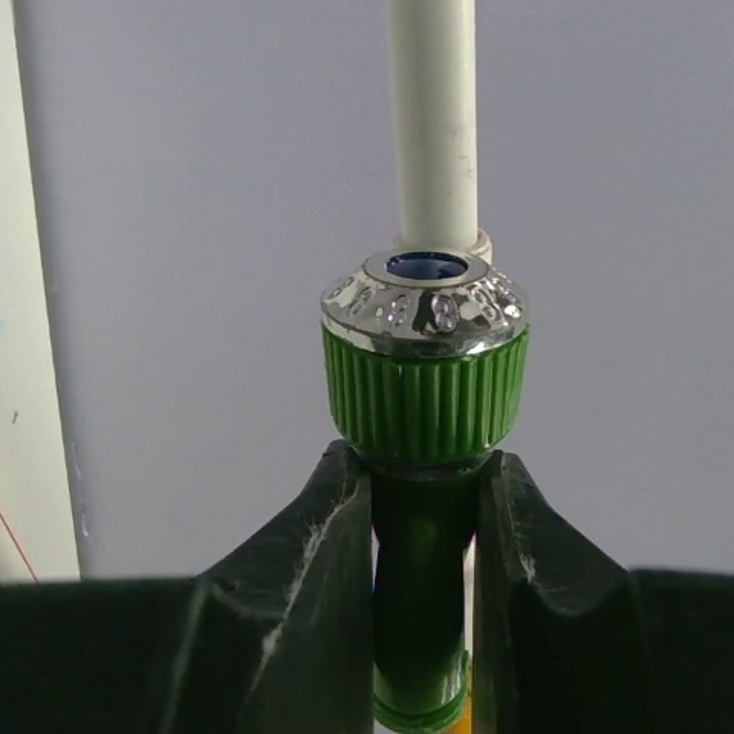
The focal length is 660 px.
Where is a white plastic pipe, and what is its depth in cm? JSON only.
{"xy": [428, 164], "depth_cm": 19.1}
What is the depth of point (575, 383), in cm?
65.9
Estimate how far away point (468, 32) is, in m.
0.179
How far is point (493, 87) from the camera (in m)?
0.627
